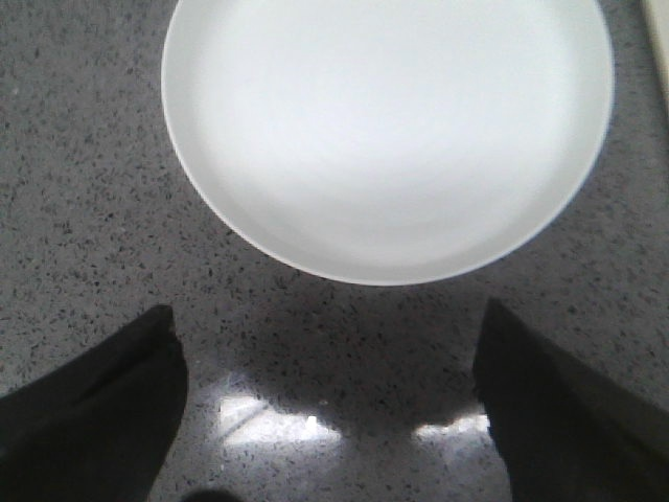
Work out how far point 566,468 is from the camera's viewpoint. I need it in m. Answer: 0.079
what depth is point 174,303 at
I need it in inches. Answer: 8.8
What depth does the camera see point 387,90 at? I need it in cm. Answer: 23.5
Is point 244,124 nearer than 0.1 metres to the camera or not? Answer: no
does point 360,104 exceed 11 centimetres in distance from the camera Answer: yes
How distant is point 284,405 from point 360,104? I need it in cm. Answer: 13.5
